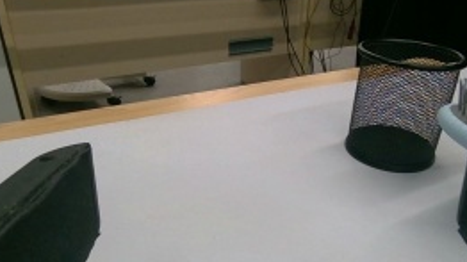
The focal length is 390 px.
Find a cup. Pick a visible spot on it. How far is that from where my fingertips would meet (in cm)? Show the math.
Where the fingertips would meet: at (270, 159), depth ≈ 11.4 cm
Cup: at (410, 68), depth ≈ 29.7 cm
Ahead = object depth - fingertip depth = 29.7 - 11.4 = 18.3 cm
Right of the fingertips ≈ 12.3 cm
Down from the fingertips ≈ -5.8 cm
Straight-line distance = √(ahead² + right² + down²) = √(18.3² + 12.3² + (-5.8)²) = 22.8 cm
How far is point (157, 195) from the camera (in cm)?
30.4
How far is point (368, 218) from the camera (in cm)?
28.4
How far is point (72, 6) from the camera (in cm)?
128.7
